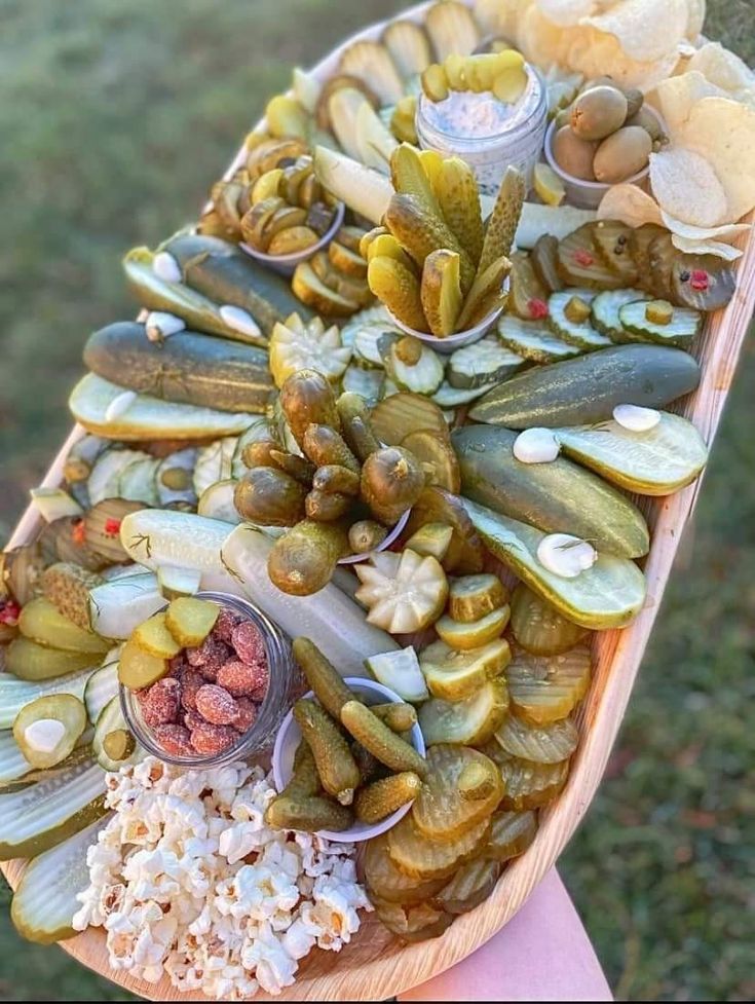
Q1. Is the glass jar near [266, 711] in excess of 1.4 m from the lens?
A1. no

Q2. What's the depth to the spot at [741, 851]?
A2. 0.921 m

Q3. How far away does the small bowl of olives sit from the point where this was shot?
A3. 0.759 m

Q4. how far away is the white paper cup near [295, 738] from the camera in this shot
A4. 0.669 m

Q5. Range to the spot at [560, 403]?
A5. 0.698 m

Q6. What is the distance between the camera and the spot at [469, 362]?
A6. 0.725 m

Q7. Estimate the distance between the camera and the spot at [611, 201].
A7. 0.749 m

